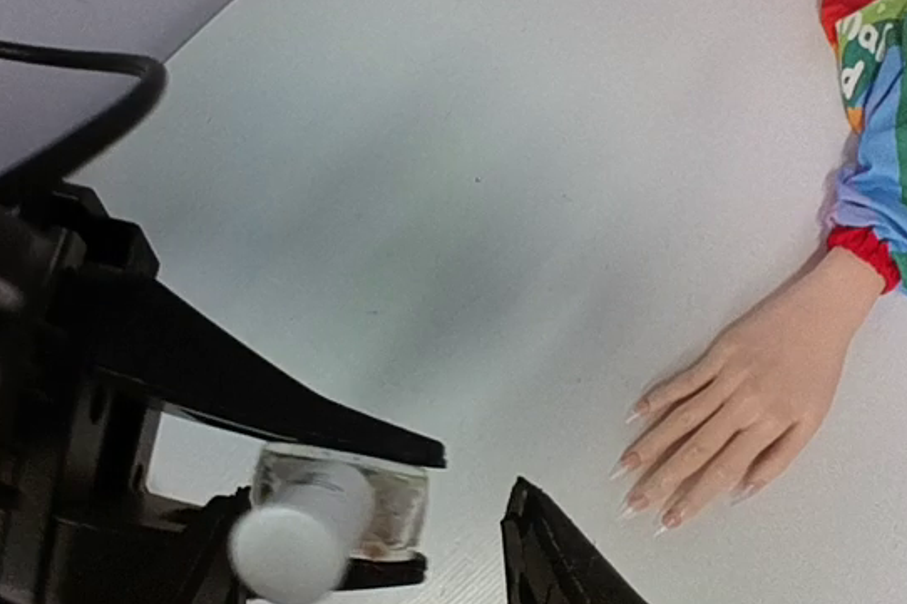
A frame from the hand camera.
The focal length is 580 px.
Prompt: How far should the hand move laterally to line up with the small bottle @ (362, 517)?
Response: 0.2 inches to the left.

